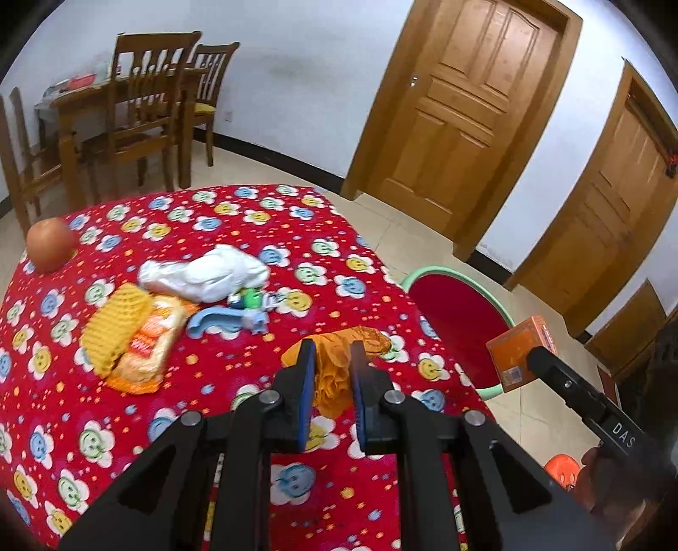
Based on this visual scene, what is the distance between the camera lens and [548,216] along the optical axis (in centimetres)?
119.0

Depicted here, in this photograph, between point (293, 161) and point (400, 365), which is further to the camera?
point (293, 161)

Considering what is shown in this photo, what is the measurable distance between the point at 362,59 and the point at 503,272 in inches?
65.01

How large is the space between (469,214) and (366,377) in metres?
1.872

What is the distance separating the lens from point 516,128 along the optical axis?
1.148m

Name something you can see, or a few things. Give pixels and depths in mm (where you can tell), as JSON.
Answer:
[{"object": "orange wrapper", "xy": [334, 368], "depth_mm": 107}, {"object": "table", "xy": [126, 424]}]

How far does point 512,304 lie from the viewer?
1.464 m

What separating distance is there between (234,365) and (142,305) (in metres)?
0.094

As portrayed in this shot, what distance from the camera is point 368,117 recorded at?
4.407 ft

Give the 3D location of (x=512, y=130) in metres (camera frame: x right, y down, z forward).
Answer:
(1.122, -0.954, 1.170)

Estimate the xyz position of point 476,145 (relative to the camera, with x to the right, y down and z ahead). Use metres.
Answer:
(0.909, -0.878, 1.345)

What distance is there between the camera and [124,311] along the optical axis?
0.164 meters

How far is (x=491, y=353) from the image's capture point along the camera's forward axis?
17.0cm

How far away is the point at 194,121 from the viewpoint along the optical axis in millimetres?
1182

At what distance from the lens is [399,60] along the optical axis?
1.059 m

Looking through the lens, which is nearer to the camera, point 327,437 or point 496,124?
point 327,437

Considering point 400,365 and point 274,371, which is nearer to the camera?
point 274,371

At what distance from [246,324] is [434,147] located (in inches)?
68.12
